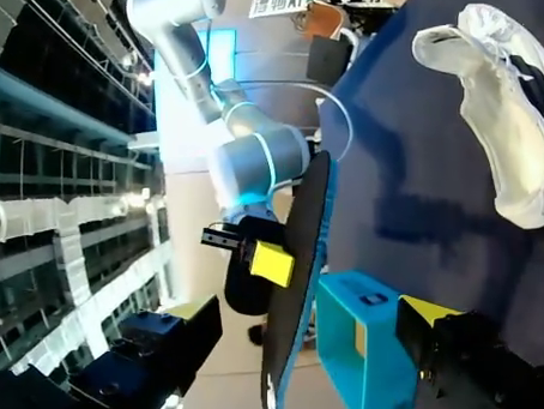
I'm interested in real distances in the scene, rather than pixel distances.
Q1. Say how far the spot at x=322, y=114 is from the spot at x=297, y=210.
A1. 926 mm.

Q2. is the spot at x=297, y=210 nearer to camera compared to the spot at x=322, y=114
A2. Yes.

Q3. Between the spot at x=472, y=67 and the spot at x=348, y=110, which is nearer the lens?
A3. The spot at x=472, y=67.

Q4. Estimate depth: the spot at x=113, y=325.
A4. 4229 mm.

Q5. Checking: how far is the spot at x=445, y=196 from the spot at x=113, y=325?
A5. 6010 mm.

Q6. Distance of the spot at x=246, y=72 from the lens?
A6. 1974 mm.

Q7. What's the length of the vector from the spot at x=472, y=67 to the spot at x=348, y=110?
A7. 599 mm.

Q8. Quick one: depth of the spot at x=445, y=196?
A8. 354 mm.

